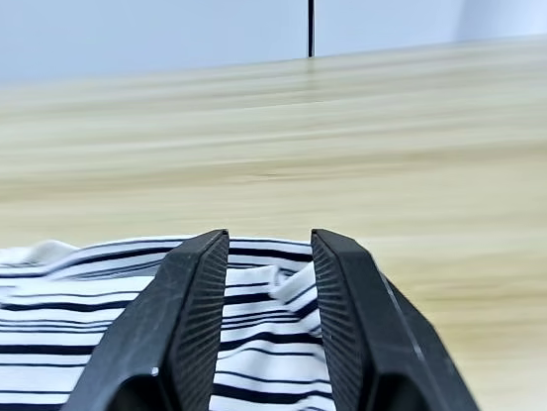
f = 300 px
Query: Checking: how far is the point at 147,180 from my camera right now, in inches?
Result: 12.5 in
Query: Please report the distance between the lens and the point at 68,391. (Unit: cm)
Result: 13.7 cm
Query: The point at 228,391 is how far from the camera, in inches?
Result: 5.2 in
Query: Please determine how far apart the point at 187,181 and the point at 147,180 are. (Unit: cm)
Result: 4.6 cm
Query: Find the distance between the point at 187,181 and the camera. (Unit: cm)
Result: 30.7 cm
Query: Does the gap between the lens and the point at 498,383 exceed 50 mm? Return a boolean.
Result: True
